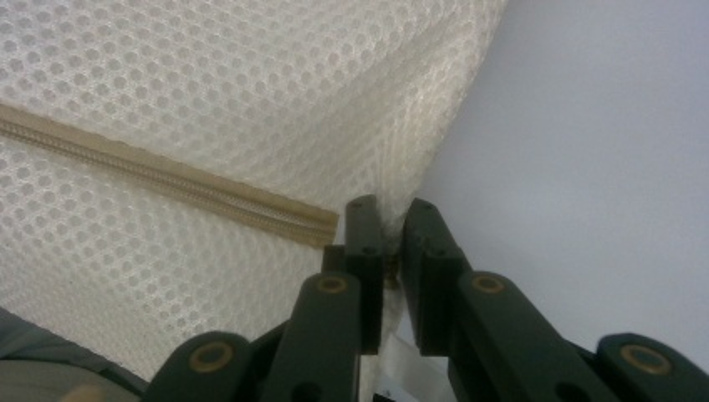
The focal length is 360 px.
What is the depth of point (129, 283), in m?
0.129
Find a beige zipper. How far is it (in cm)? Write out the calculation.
Position in the image: (261, 210)
Edge pixels: (160, 192), (170, 160)
Size in pixels = sqrt((170 - 160)^2 + (192 - 160)^2) = 34 px
Real size: about 1.1 cm
Distance = focal length * real size / size in pixels = 360 * 1.1 / 34 = 11.6 cm
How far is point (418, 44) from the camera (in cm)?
9.9
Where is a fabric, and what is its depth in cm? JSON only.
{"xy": [293, 96], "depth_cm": 11.3}
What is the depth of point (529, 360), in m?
0.049
